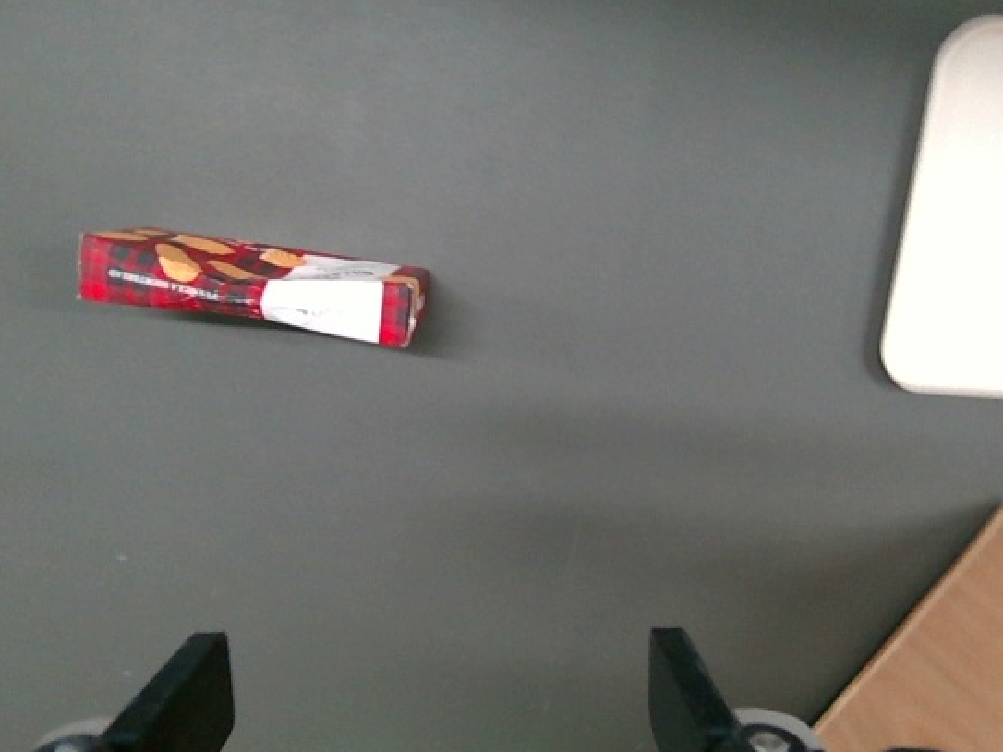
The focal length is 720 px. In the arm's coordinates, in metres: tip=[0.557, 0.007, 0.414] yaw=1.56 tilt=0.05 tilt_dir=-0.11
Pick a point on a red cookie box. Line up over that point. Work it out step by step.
Red cookie box: pixel (253, 289)
Where the gripper would land: (471, 358)
Error right in the image ≈ -0.133 m
Error up in the image ≈ 0.063 m
Image right, in the arm's axes = (cos(yaw), sin(yaw)) = (cos(1.56), sin(1.56)) = (0.011, 1.000)
Image up, in the arm's axes = (-sin(yaw), cos(yaw)) = (-1.000, 0.011)
Move = error right * image right + error up * image up = -0.133 * (0.011, 1.000) + 0.063 * (-1.000, 0.011) = (-0.064, -0.132) m
Goal = tip + move = (0.557, 0.007) + (-0.064, -0.132) = (0.493, -0.125) m
Distance to move = sqrt((-0.064)^2 + (-0.132)^2) = 0.147 m
Lined up before moving (within 0.02 m)? 0.147 >= 0.02, so no
